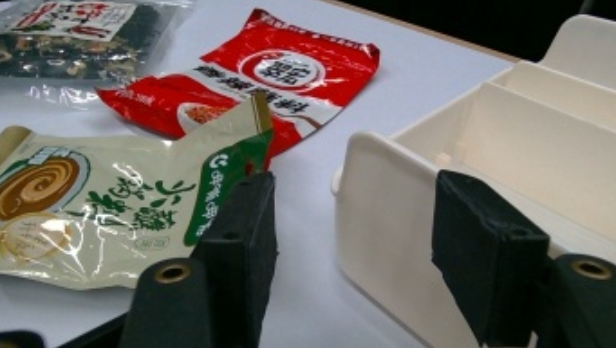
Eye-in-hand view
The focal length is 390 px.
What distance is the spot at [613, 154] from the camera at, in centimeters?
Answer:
About 20 centimeters.
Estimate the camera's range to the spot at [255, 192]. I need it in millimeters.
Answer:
That's 91 millimeters.
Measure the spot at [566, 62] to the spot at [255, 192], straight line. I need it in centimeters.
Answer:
roughly 26 centimeters
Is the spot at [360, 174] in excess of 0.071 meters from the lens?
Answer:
Yes.
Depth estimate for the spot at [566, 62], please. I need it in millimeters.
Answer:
258 millimeters from the camera.
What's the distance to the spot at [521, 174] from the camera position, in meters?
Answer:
Its depth is about 0.24 meters.
